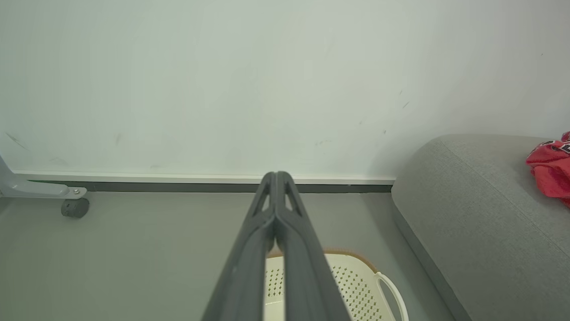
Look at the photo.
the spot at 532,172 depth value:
19 inches
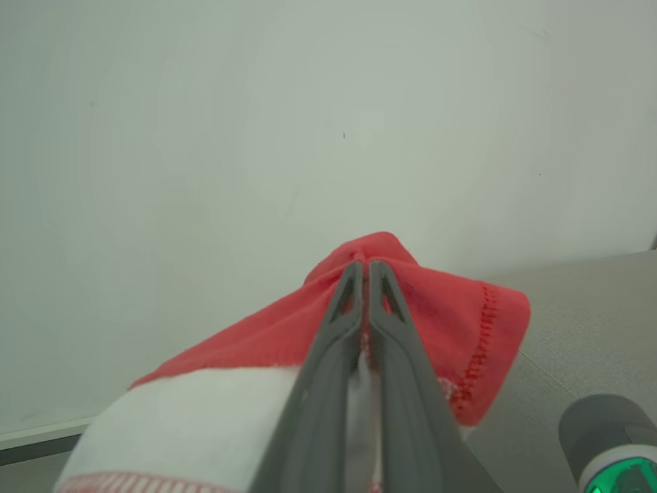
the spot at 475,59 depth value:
24 inches
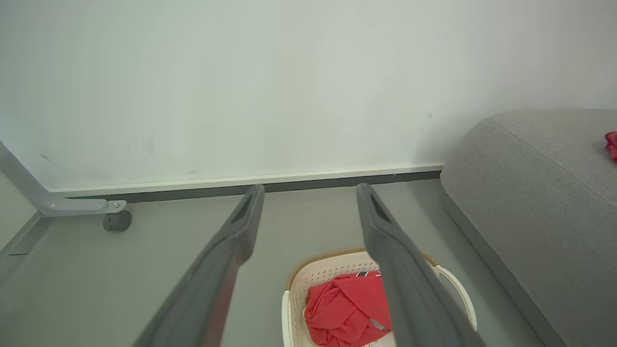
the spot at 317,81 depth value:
22 inches
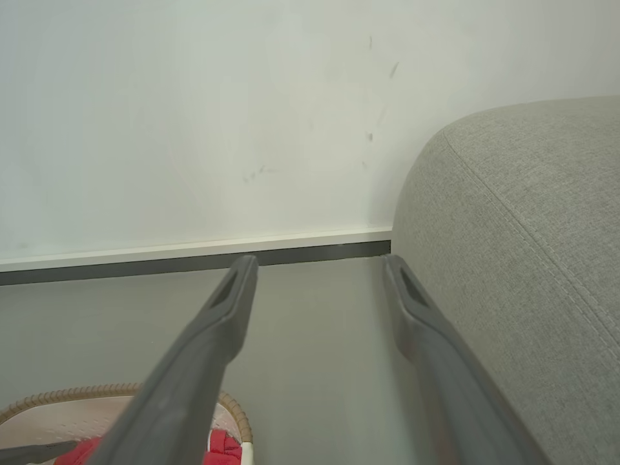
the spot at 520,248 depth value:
8 inches
